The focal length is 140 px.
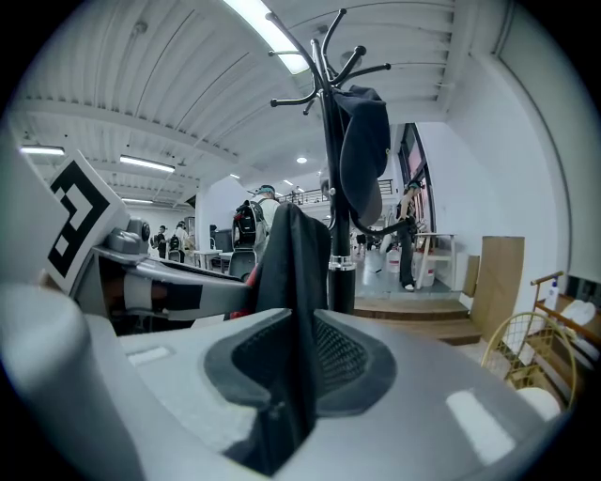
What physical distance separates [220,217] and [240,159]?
1834 mm

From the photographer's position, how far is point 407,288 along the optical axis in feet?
5.33

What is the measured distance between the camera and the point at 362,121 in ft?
0.49

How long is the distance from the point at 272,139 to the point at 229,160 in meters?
1.02

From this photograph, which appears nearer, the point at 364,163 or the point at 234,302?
the point at 234,302

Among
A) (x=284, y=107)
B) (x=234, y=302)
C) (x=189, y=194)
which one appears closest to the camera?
(x=234, y=302)

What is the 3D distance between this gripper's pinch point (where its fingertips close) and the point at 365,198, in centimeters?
17.5

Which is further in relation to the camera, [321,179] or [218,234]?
[218,234]

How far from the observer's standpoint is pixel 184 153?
83.57 inches

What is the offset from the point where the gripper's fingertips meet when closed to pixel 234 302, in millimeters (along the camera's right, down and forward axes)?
(-53, 4, 7)

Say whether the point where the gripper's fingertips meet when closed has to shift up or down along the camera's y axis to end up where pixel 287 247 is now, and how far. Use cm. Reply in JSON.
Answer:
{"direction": "up", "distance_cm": 4.5}

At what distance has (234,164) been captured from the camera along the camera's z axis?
2738 millimetres

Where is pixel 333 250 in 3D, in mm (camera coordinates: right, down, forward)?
(56, 20, 245)

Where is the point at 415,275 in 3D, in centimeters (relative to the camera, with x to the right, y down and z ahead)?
(168.1, 54.5, 173.0)

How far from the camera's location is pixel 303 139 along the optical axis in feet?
7.02

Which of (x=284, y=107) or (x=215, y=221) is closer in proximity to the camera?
(x=284, y=107)

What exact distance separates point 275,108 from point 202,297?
241.4 cm

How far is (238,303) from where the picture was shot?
0.387 feet

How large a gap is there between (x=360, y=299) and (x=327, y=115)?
1.98 m

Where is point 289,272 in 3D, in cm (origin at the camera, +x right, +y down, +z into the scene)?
(-1.0, 3.0, 12.0)

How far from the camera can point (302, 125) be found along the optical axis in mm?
1937

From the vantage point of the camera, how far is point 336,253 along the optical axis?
0.24m

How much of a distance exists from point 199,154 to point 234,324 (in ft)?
11.63

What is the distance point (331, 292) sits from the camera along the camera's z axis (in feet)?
0.79

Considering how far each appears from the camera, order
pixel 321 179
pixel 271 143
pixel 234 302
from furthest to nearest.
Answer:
1. pixel 271 143
2. pixel 321 179
3. pixel 234 302

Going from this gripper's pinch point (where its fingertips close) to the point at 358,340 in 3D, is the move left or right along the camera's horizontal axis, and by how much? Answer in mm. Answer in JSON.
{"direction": "right", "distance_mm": 36}

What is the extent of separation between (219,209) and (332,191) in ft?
14.10
